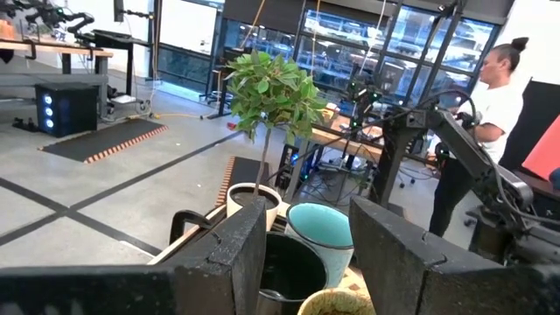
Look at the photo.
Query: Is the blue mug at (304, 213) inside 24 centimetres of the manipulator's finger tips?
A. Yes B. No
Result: B
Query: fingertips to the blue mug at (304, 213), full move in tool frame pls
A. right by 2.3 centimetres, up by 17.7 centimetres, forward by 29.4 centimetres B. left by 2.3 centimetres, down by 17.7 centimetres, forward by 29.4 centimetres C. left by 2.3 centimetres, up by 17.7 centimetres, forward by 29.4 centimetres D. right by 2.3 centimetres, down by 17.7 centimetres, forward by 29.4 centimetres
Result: D
